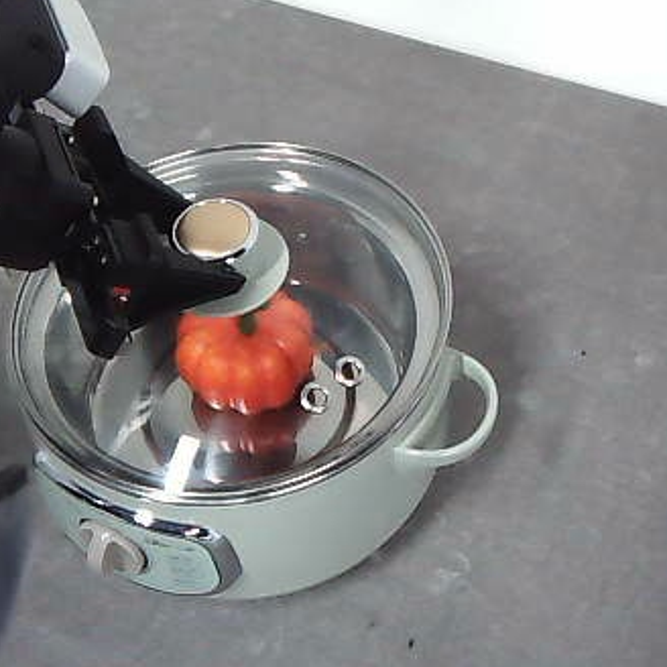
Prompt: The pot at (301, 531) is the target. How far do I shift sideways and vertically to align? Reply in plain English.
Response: 27 millimetres to the left and 198 millimetres down to line up with the pot at (301, 531).

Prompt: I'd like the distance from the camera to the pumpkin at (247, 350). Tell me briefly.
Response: The pumpkin at (247, 350) sits about 517 millimetres away.

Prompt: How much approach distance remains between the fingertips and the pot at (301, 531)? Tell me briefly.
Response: Looks like 277 millimetres.

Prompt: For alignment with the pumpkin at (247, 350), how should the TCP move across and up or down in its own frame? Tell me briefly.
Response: It's 62 millimetres to the left and 134 millimetres down.

